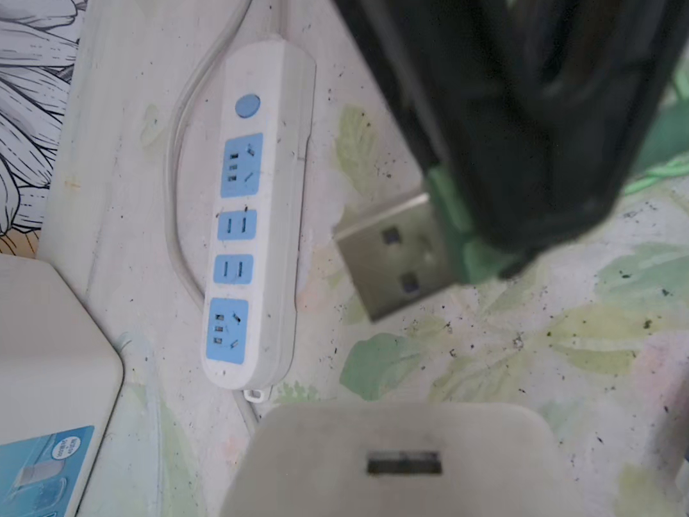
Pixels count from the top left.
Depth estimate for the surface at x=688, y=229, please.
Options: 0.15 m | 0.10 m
0.15 m
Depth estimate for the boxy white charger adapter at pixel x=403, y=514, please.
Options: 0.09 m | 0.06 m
0.06 m
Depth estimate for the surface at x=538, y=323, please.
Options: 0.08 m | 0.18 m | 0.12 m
0.18 m
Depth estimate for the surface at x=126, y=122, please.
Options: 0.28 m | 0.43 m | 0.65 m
0.43 m
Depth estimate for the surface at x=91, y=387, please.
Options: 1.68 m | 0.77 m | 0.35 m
0.35 m
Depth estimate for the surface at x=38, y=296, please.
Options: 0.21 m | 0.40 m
0.40 m
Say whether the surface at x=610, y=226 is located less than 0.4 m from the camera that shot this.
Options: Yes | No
Yes
